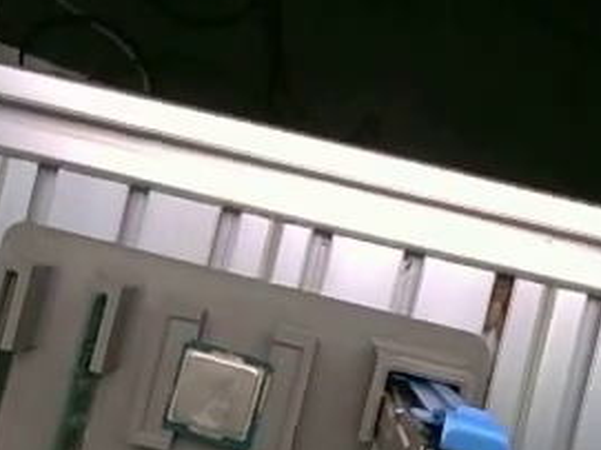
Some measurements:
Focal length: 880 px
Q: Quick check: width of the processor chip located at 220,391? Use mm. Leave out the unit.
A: 34
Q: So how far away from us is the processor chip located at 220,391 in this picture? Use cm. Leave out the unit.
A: 35.1
